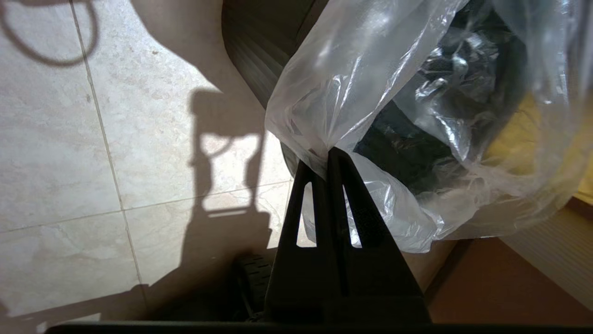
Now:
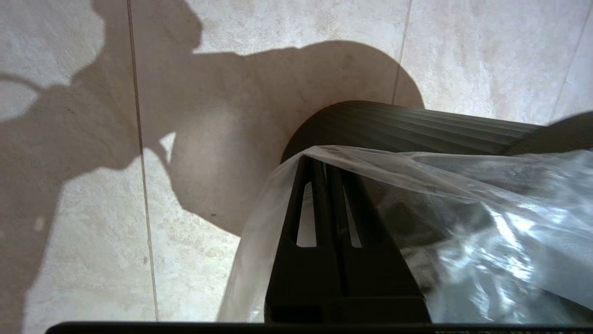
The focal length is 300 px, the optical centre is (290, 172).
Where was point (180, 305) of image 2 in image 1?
[131, 148]
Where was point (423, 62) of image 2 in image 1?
out of view
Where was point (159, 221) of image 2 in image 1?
[96, 54]
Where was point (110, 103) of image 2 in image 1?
out of view
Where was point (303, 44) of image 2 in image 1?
out of view
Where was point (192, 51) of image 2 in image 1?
out of view
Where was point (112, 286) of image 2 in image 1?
[58, 125]
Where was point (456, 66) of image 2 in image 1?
out of view
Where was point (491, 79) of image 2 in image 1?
out of view
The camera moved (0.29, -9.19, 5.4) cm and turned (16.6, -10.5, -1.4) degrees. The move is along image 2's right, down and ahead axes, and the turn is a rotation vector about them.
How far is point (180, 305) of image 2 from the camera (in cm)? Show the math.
In image 1: (131, 148)
Lens distortion: small
With the camera's turn undone = (131, 148) rotated by (-16.6, 10.5, 1.4) degrees = (194, 232)
Shift in y = 232 - 305 = -73 px
Pixels from centre = 232 - 172 = 60 px
Depth = (focal length · move down - pixels from centre · move ahead) / shift = (300 · (-9.19) - 60 · 5.4) / (-73) = (-2757 - 324) / (-73) = -3081 / (-73) = 42.2 cm
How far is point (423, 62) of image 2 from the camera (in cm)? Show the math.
In image 1: out of view, so can't triangulate
Depth ≈ 39.7 cm
